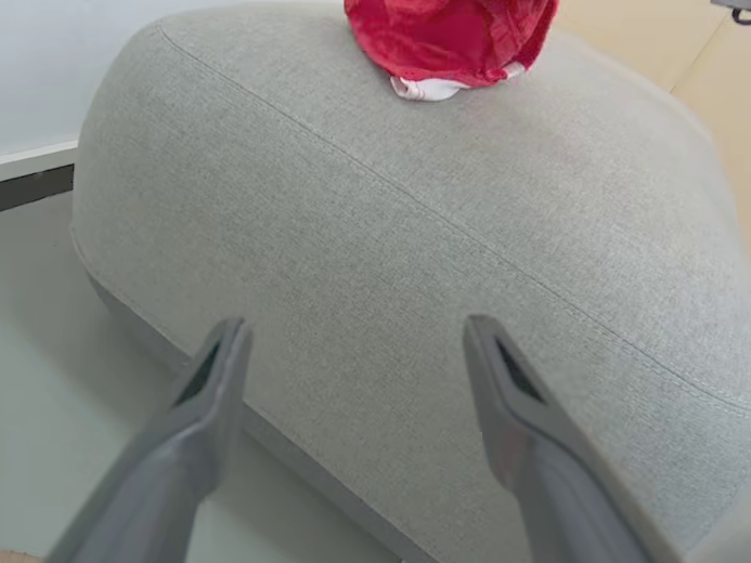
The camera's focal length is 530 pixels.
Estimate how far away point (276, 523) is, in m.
0.480
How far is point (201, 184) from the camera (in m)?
0.366
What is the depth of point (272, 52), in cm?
38.0
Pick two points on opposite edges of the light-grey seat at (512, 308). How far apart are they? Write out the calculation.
Physical size ~ 50.7 cm
Edge pixels: (163, 19), (738, 496)
Size in pixels = sqrt((738 - 163)**2 + (496 - 19)**2) = 747 px
